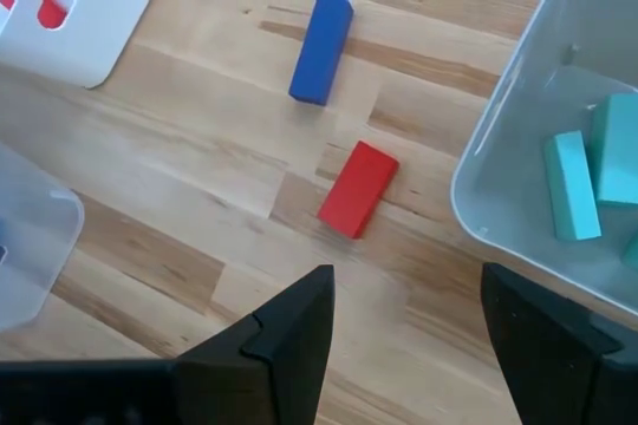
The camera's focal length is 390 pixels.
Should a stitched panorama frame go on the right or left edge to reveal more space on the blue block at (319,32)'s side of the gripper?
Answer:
Left
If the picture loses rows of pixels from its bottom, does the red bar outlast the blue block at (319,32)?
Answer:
No
